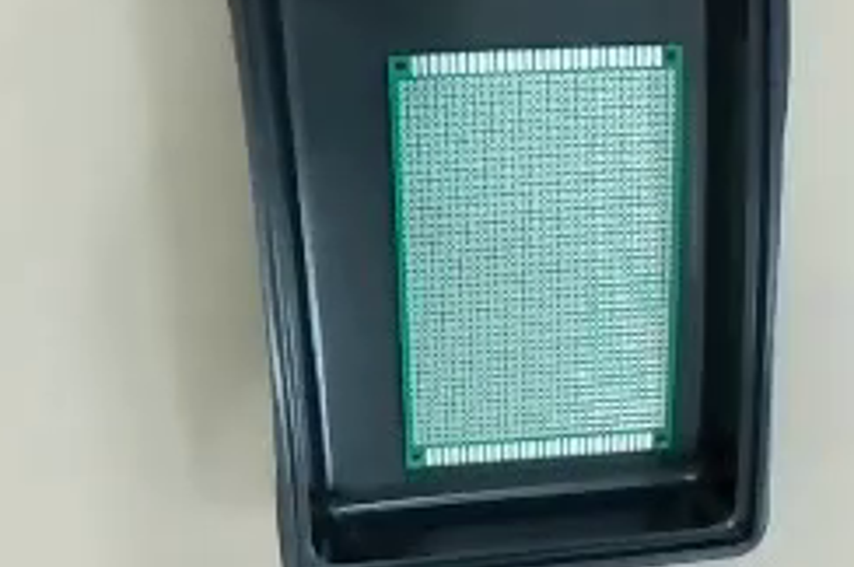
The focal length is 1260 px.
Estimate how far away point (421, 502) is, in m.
0.372
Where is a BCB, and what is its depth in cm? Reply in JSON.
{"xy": [537, 253], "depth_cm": 34.6}
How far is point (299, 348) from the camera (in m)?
0.328
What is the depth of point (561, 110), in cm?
33.0
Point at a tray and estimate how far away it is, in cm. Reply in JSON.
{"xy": [274, 232], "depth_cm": 30.9}
